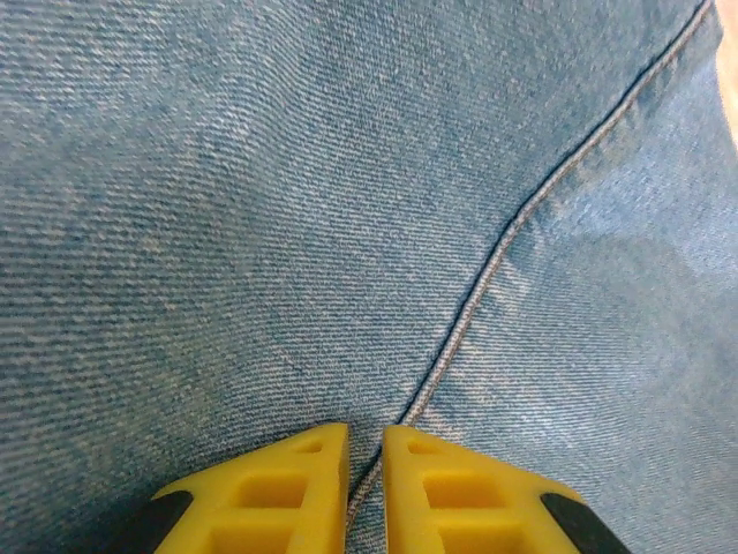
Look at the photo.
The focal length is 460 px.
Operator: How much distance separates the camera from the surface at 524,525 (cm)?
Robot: 5.8 centimeters
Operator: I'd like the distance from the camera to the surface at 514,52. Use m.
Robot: 0.106 meters
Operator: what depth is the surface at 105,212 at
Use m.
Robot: 0.062 meters
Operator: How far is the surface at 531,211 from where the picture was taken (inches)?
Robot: 4.6 inches
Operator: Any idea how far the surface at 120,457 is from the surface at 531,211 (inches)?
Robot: 4.1 inches
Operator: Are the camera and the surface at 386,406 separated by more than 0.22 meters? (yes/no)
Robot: no
